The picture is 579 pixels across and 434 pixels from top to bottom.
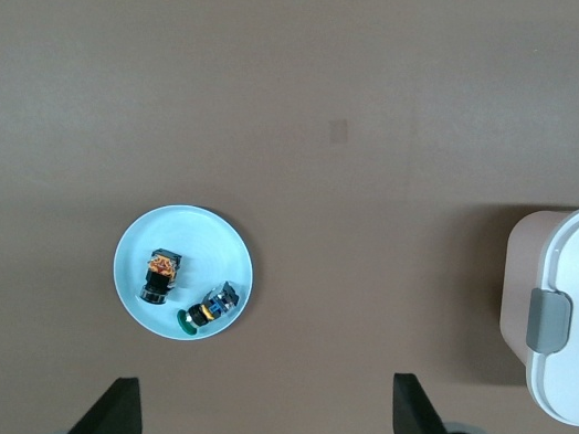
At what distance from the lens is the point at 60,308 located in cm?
59.9

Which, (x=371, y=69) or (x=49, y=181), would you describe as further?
(x=49, y=181)

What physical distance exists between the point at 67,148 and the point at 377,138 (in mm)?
405

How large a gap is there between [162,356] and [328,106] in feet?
1.352

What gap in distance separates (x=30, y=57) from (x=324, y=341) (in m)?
0.537

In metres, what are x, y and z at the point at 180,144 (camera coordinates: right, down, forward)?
(-0.141, -0.095, 0.560)

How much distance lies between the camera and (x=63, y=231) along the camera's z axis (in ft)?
1.913

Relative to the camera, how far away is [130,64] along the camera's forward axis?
1.795ft

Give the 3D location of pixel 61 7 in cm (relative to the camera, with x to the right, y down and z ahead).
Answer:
(-28.6, -26.3, 54.0)

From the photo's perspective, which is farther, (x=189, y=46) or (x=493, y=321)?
(x=493, y=321)

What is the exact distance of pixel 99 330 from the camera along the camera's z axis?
602 millimetres

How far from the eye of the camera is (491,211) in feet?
1.826

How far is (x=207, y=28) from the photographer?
53.7cm

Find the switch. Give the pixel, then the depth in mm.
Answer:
(160,275), 554 mm

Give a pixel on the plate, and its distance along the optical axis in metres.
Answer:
(198,244), 0.576 metres

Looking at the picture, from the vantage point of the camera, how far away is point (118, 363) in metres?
0.609

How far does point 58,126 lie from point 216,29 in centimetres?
24.2

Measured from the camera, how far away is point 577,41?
0.523m
